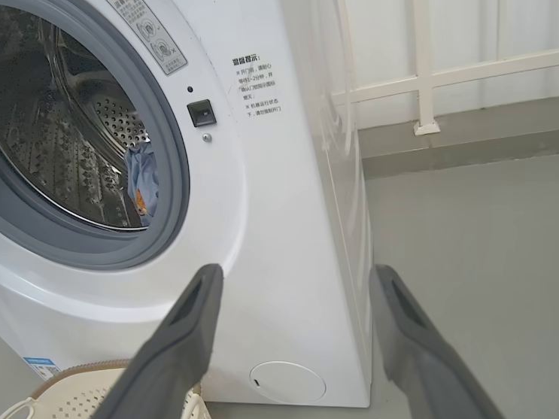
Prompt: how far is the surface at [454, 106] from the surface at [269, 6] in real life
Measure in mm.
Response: 1031 millimeters

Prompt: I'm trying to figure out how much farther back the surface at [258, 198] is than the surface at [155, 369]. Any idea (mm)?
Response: 267 millimeters

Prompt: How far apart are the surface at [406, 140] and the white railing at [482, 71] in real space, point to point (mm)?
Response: 263 millimeters

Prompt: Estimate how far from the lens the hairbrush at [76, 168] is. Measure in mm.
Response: not in frame

